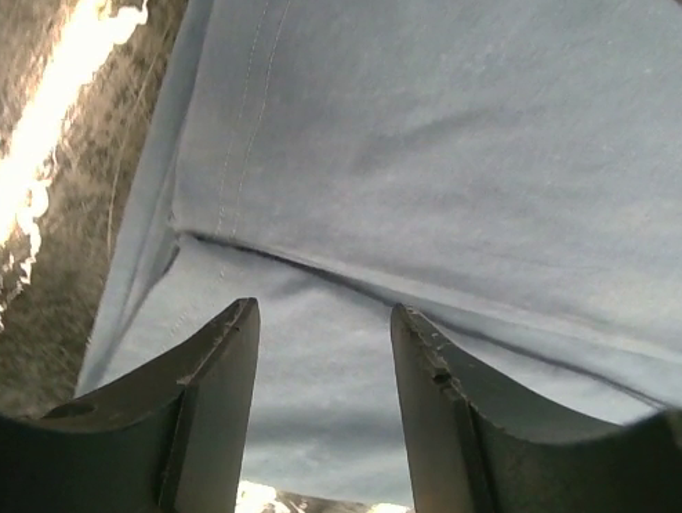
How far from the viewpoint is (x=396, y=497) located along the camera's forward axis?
0.892ft

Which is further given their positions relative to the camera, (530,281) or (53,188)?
(530,281)

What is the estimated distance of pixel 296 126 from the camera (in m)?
0.177

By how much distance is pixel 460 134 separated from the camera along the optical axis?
0.192 metres

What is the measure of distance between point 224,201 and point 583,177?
5.49 inches

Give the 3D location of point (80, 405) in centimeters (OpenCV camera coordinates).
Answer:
(-3.7, 2.1, 7.5)

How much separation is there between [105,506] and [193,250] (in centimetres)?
13.8

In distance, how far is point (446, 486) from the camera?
0.288ft

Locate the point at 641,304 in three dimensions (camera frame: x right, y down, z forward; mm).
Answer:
(140, 23, 253)

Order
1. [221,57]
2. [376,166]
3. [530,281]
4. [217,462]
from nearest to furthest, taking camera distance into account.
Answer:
1. [217,462]
2. [221,57]
3. [376,166]
4. [530,281]

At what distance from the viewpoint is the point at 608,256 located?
9.23 inches

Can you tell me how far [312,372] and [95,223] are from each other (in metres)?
0.103

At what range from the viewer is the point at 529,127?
0.198m

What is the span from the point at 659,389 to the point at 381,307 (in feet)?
0.560

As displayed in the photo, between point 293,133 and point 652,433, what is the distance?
0.505ft

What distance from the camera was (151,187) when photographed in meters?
0.175

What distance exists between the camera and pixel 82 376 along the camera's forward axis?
0.656ft

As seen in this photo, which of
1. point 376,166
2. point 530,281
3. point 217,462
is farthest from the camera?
point 530,281

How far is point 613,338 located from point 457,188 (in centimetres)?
12.2

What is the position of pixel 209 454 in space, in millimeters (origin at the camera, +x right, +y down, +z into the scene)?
(-23, 34, 93)

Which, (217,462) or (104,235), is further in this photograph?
(104,235)

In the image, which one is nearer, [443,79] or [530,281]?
[443,79]

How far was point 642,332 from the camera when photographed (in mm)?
261
